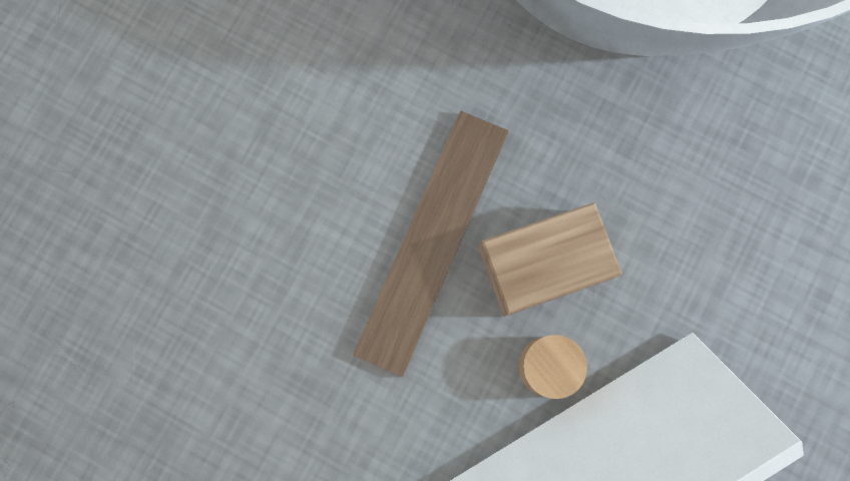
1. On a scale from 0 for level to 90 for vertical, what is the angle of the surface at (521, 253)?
About 0°.
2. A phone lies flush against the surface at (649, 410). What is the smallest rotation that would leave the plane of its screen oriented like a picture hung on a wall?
About 48°.
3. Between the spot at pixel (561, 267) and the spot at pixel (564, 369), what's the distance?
About 0.05 m.
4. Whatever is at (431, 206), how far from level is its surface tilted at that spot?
About 0°.
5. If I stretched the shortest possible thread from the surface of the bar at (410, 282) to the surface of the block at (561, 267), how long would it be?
About 0.01 m.
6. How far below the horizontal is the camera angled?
About 82°.
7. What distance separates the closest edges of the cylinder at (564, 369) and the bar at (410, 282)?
About 0.05 m.
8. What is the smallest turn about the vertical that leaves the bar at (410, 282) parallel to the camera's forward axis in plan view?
About 26°.
